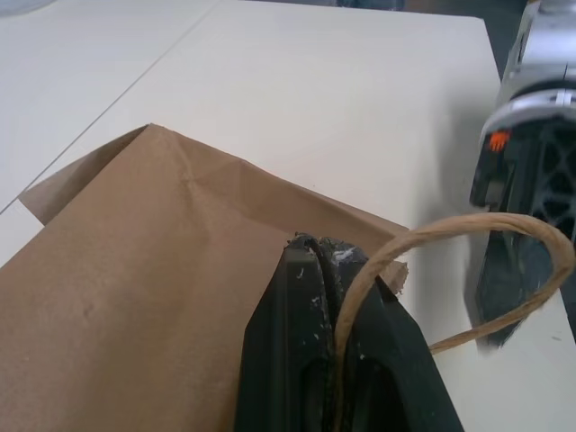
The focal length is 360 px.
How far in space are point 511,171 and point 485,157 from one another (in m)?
0.016

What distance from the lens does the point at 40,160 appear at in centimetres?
28.8

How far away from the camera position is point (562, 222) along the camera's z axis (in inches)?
5.42

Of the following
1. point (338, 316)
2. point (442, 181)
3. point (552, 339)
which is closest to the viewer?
point (338, 316)

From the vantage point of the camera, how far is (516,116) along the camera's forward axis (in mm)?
155

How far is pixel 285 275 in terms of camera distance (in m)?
0.071

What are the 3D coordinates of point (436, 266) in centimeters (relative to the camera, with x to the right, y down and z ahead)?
(9.0, 3.0, 21.2)

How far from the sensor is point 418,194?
0.250m

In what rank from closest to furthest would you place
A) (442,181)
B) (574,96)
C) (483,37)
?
(574,96), (442,181), (483,37)

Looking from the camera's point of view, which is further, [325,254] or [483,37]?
[483,37]

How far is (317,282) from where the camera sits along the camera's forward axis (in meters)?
0.068

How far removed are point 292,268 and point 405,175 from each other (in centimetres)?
21.3

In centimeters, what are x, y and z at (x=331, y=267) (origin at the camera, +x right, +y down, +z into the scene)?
(0.9, 1.0, 7.3)

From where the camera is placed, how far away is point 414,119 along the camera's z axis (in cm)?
30.9

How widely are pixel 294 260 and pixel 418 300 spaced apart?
0.481ft

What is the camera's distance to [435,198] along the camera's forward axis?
24.8cm

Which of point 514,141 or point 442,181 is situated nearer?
point 514,141

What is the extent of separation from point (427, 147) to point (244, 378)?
0.888 feet

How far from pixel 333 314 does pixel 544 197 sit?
0.125m

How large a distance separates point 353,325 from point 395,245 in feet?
0.054

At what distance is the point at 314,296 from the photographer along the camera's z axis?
0.065m

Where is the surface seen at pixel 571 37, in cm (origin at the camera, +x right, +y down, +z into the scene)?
(13.8, -8.8, 17.0)
